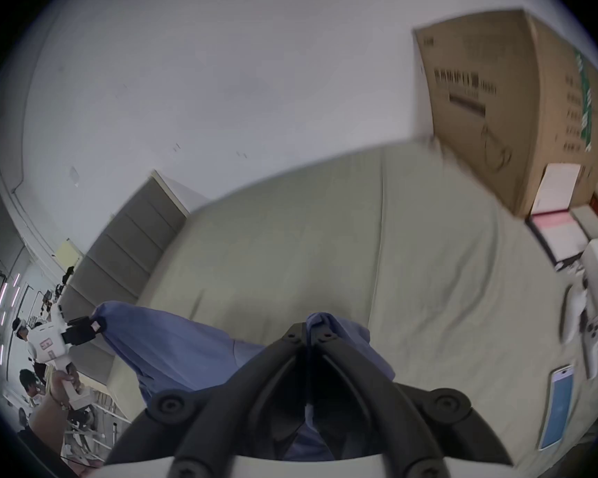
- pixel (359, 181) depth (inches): 25
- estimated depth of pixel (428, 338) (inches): 10
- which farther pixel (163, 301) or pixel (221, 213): pixel (221, 213)
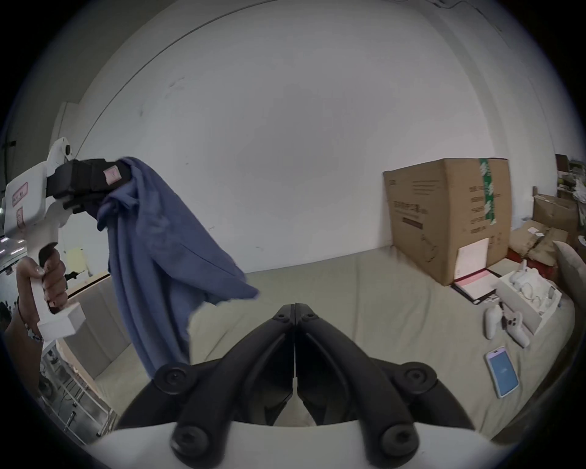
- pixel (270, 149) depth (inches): 41
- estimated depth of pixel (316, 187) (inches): 42
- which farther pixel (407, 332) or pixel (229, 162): pixel (229, 162)
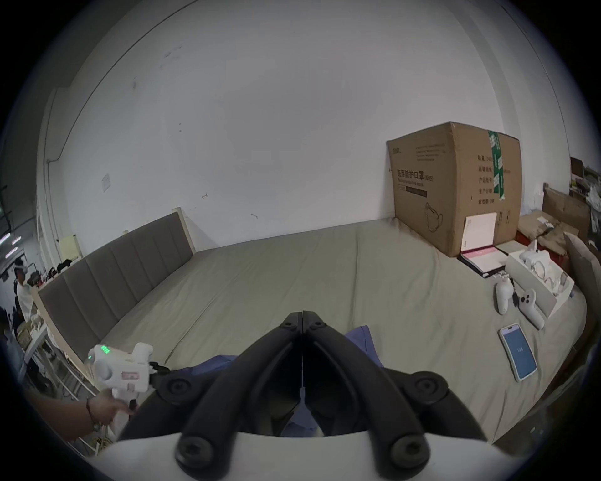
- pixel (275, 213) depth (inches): 45
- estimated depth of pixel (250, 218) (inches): 46
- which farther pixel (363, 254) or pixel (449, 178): pixel (363, 254)
